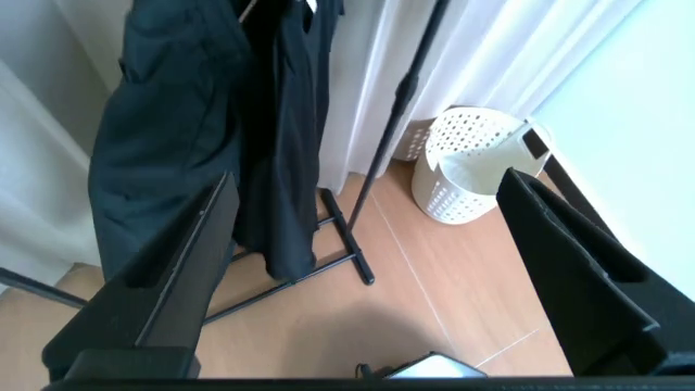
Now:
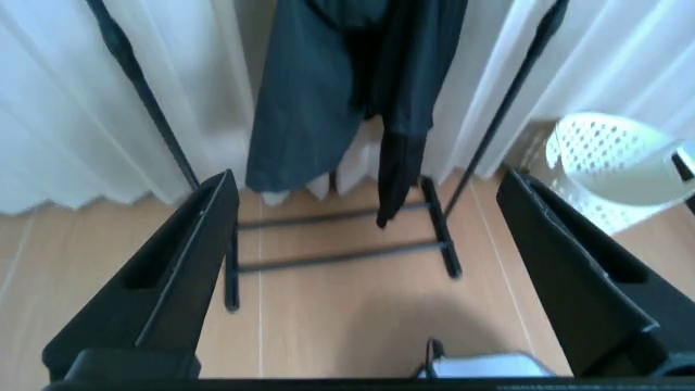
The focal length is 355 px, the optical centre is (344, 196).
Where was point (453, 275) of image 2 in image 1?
[367, 281]
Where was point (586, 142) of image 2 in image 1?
[458, 130]
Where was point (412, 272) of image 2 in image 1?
[329, 289]
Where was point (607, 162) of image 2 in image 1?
[476, 144]
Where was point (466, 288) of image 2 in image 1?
[381, 291]
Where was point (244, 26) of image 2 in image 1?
[73, 123]
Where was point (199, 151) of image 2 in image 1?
[62, 241]
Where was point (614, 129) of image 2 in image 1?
[478, 117]
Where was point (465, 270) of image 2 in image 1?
[376, 274]
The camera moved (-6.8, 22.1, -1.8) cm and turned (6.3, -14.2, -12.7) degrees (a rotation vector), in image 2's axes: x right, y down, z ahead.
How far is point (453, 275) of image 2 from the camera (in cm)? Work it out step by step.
Same point in image 1: (367, 281)
Lens distortion: small
With the camera's turn undone = (367, 281) rotated by (-6.3, 14.2, 12.7) degrees = (435, 342)
Parallax in y = 342 − 275 = 67 px
Pixels from centre = 342 − 196 = 146 px
Depth = (focal length × move down − pixels from centre × move ahead) / parallax = (355 × 22.1 − 146 × (-1.8)) / 67 = (7845.5 − (-262.8)) / 67 = 8108.3 / 67 = 121.0 cm
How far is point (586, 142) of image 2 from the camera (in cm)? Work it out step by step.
Same point in image 1: (458, 130)
Lens distortion: small
With the camera's turn undone = (458, 130) rotated by (-6.3, 14.2, 12.7) degrees = (572, 204)
Parallax in y = 204 − 142 = 62 px
Pixels from centre = 204 − 196 = 8 px
Depth = (focal length × move down − pixels from centre × move ahead) / parallax = (355 × 22.1 − 8 × (-1.8)) / 62 = (7845.5 − (-14.4)) / 62 = 7859.9 / 62 = 126.8 cm
